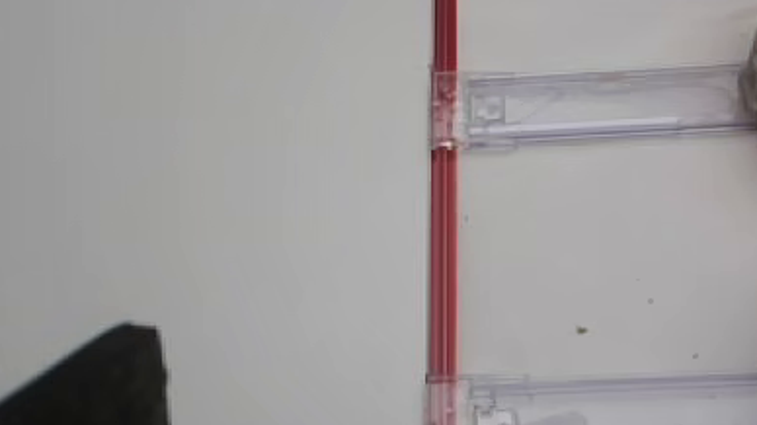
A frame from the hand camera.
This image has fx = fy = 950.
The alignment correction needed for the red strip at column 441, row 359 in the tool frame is 1 cm to the left and 11 cm down.
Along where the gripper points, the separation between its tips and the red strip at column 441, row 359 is 18 cm.
